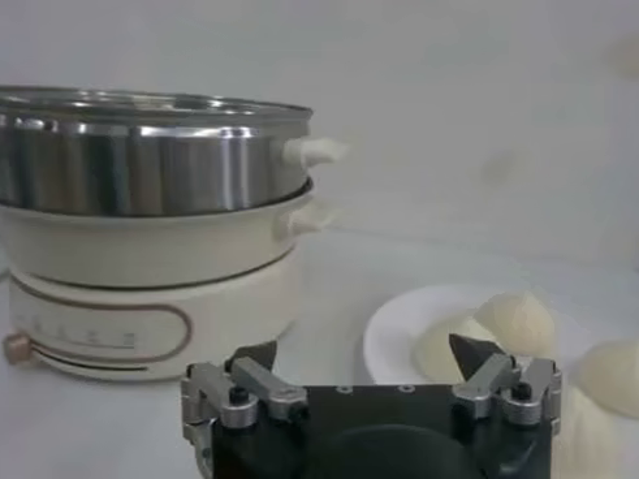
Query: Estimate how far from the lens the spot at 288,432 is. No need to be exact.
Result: It's roughly 6 inches from the lens.
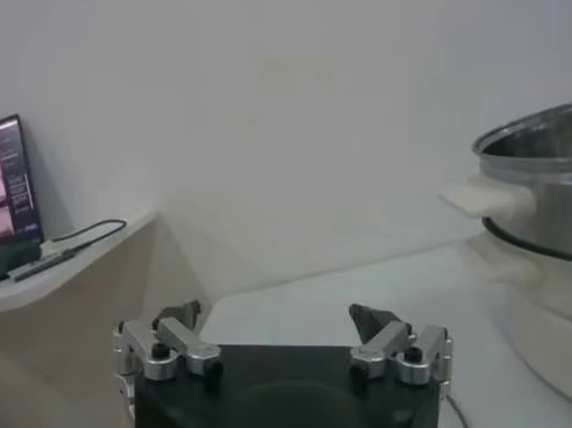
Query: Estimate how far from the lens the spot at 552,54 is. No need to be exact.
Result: It's roughly 25 inches from the lens.
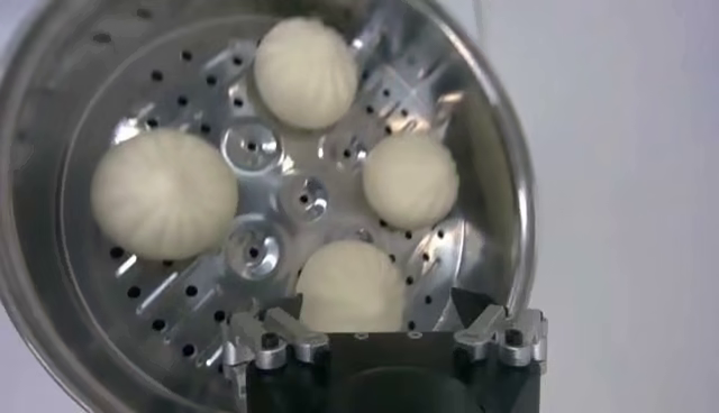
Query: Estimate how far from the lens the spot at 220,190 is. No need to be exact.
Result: It's roughly 8 inches from the lens.
